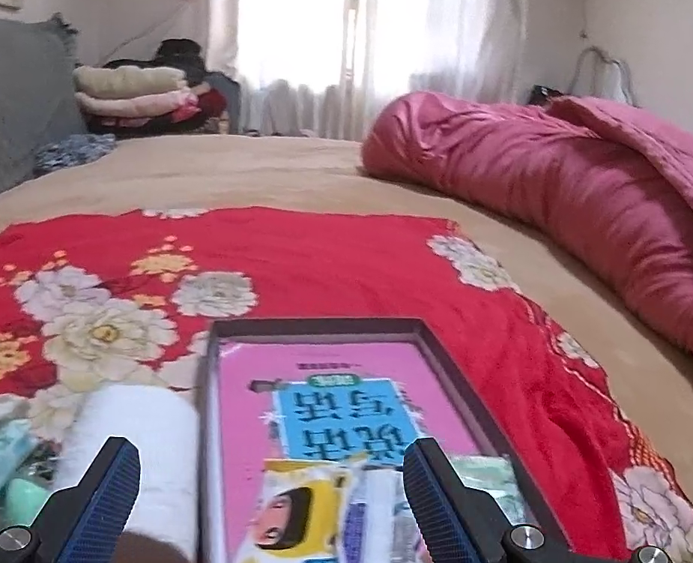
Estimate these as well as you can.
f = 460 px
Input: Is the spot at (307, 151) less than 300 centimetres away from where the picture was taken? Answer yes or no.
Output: yes
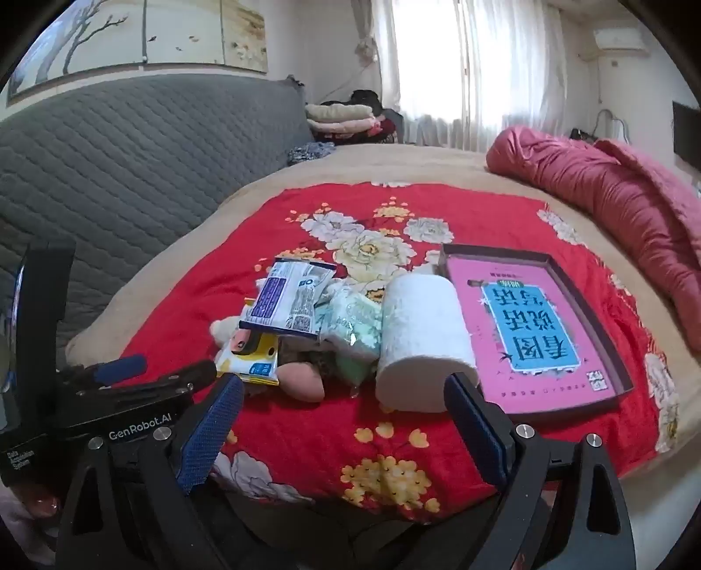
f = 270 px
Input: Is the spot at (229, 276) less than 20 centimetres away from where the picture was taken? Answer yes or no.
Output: no
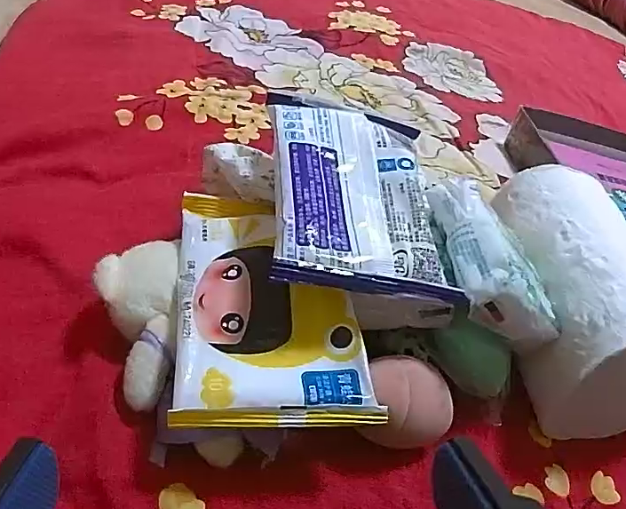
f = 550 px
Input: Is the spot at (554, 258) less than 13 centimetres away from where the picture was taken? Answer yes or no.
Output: no
